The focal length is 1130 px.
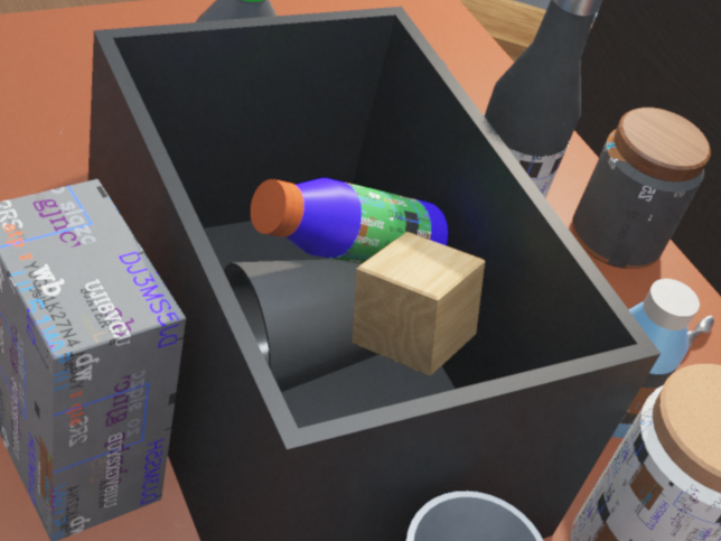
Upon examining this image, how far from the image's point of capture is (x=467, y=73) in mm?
997

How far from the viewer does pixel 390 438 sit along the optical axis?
19.85 inches

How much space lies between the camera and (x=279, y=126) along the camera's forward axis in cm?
75.2

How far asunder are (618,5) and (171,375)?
2.830 ft

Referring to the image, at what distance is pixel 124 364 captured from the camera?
0.531 meters

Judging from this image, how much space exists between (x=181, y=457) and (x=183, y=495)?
0.027 m

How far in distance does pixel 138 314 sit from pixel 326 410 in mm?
206

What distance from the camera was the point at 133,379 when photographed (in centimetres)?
54.4

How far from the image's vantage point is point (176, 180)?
57.4cm

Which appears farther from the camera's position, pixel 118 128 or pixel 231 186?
pixel 231 186

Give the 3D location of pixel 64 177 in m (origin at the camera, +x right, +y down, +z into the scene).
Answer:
(-0.210, -0.066, 0.806)

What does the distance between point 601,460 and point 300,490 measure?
0.933ft

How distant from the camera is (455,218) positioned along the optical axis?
2.294ft

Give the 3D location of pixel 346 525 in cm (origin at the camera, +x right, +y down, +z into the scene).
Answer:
(-0.7, 12.3, 54.9)

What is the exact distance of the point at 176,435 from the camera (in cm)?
63.5

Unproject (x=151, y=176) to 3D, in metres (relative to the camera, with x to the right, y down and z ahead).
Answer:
(-0.108, -0.049, 0.590)

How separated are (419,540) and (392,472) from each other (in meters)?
0.054

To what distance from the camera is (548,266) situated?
2.025 ft

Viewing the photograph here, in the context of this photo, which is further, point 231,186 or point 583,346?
point 231,186

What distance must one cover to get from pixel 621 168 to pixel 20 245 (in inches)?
17.18
